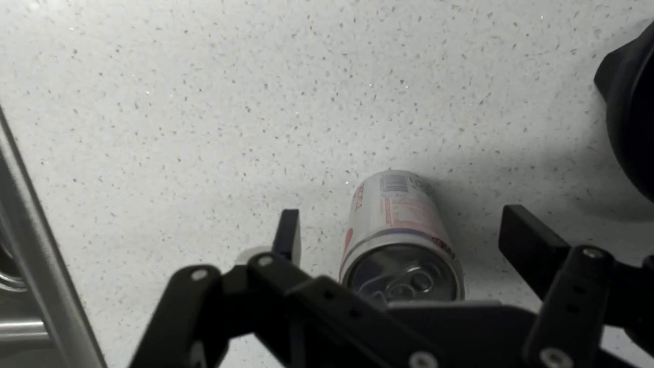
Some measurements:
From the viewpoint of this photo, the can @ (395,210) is 18.7cm away.
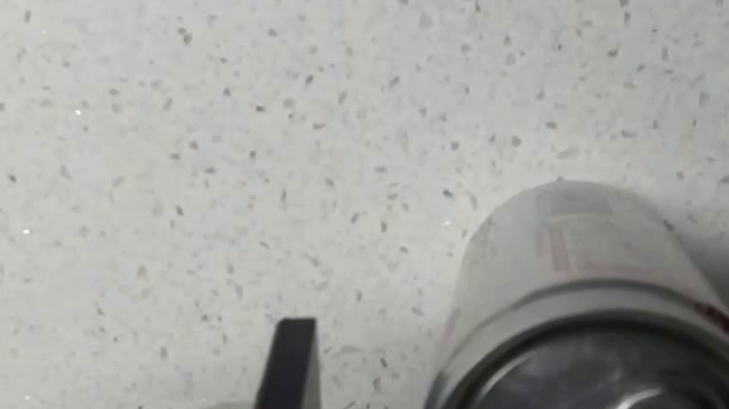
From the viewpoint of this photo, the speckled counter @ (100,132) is 23.7cm away.
